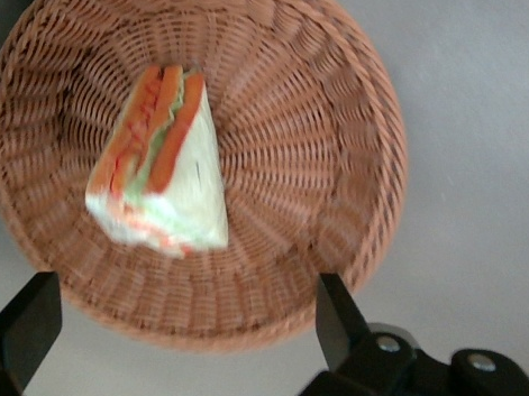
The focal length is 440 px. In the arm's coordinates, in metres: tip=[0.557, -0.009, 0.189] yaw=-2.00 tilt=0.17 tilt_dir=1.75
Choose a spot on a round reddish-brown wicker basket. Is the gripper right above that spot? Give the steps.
Round reddish-brown wicker basket: pixel (302, 98)
Spot straight below the gripper: (237, 152)
Offset right in the image: about 0.046 m
Offset up in the image: about 0.041 m
Image right, in the arm's axes = (cos(yaw), sin(yaw)) = (cos(-2.00), sin(-2.00)) = (-0.416, -0.909)
Image up, in the arm's axes = (-sin(yaw), cos(yaw)) = (0.909, -0.416)
Move = offset right * image right + offset up * image up = 0.046 * (-0.416, -0.909) + 0.041 * (0.909, -0.416) = (0.018, -0.059) m
Target = tip + move = (0.557, -0.009) + (0.018, -0.059) = (0.575, -0.068) m
Distance to move = sqrt(0.018^2 + (-0.059)^2) = 0.062 m
Lined up (within 0.02 m)? 0.062 >= 0.02, so no
